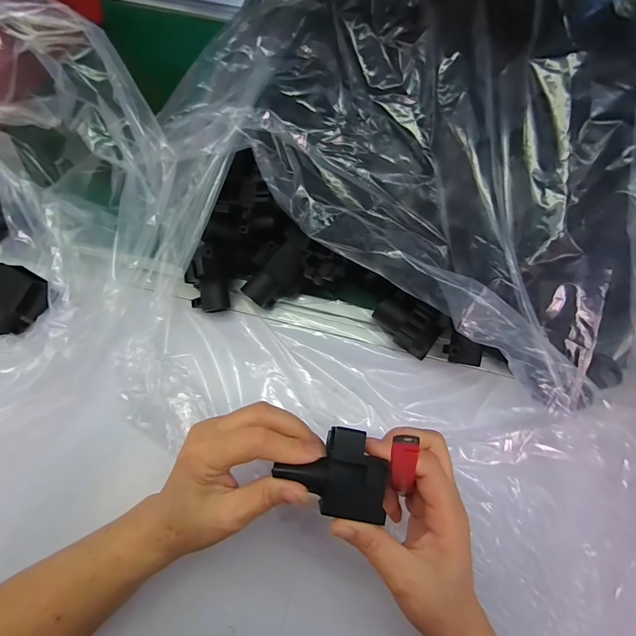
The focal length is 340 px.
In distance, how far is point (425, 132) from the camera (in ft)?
1.025

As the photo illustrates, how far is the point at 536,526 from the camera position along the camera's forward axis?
0.298 meters

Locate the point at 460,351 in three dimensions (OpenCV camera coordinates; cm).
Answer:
(13.4, 3.2, 32.1)

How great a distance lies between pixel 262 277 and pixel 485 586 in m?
0.342

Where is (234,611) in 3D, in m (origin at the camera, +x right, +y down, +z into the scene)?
(-0.069, 0.242, 0.281)

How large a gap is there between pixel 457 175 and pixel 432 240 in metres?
0.062

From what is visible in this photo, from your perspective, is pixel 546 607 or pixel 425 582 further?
pixel 546 607

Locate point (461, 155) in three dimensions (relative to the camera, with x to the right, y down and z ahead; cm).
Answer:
(11.7, -13.3, 27.9)

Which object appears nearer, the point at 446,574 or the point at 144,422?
the point at 446,574

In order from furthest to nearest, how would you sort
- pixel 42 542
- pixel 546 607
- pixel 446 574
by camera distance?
pixel 42 542
pixel 546 607
pixel 446 574

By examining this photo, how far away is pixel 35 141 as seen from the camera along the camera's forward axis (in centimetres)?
43.0

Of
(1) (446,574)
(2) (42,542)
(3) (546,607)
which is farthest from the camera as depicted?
(2) (42,542)

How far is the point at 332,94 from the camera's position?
0.970ft

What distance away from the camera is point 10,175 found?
0.347m

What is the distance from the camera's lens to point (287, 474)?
0.202 m

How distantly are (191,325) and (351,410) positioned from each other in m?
0.192

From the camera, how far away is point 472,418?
0.342 m

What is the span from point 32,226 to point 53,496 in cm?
27.9

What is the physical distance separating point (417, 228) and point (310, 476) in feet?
0.803

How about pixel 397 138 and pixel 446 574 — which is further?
pixel 397 138

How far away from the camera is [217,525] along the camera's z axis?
0.201m

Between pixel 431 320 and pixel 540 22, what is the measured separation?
0.267 m

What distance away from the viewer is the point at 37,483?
324 millimetres
